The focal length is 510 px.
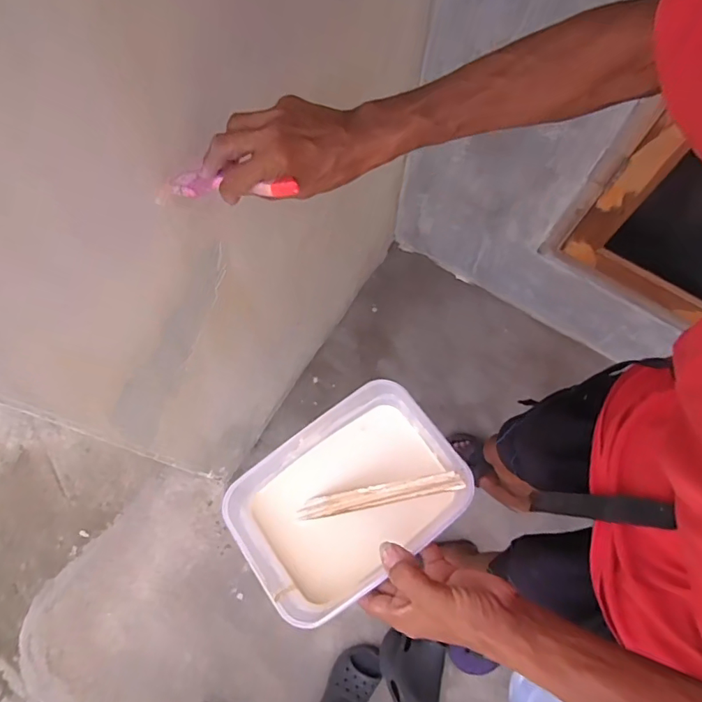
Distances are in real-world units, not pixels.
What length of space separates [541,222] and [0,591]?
1719 mm

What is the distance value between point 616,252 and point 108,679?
1.61 metres

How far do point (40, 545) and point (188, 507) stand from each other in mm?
444

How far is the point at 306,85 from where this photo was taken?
1.04m

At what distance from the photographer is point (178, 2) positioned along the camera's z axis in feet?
3.02

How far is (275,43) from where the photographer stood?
3.213ft

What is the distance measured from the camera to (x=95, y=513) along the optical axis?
148.2 centimetres

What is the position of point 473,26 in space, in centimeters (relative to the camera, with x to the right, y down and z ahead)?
(20.7, -54.8, 83.8)

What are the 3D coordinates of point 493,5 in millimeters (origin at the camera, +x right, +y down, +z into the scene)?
(225, -543, 782)

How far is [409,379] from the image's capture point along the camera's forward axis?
151.3cm

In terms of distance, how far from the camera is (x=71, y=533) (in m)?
1.47

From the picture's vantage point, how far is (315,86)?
1.04 m

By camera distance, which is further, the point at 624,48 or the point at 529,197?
the point at 529,197

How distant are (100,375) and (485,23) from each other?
2.623 feet

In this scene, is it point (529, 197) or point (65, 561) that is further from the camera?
point (65, 561)

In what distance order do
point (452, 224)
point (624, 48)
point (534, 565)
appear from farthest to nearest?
point (452, 224) → point (534, 565) → point (624, 48)

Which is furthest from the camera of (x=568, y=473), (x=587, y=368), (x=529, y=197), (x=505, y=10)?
(x=587, y=368)

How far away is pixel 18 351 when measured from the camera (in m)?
0.46

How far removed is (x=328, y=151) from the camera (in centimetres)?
41.8

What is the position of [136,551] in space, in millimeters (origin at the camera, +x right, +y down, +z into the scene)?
(-581, 542, 1394)

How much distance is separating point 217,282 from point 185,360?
128 mm

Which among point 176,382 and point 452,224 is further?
point 452,224

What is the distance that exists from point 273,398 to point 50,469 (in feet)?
2.48
